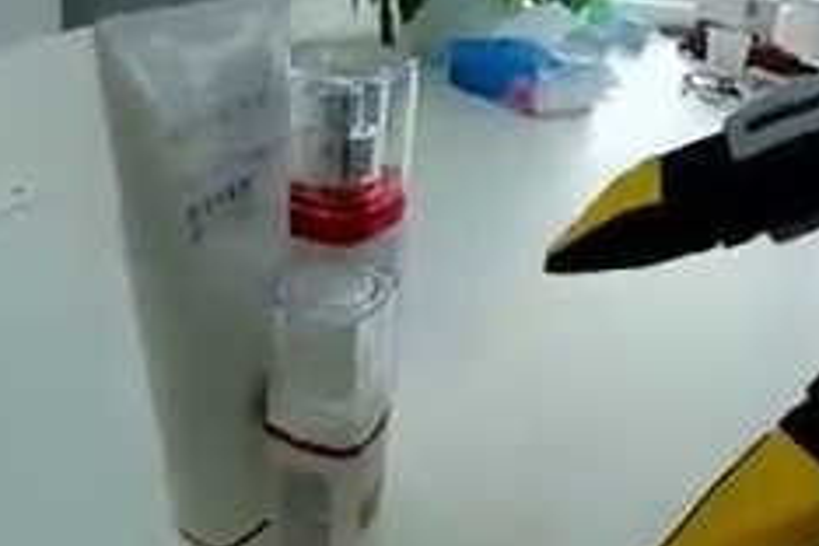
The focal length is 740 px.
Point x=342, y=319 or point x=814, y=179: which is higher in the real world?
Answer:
point x=814, y=179
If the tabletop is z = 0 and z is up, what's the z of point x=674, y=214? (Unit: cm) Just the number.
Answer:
13.9
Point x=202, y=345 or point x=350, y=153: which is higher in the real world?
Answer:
point x=350, y=153
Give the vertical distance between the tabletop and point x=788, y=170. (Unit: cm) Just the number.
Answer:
16.0
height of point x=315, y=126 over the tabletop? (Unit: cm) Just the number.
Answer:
15.0
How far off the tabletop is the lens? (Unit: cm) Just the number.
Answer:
21.4
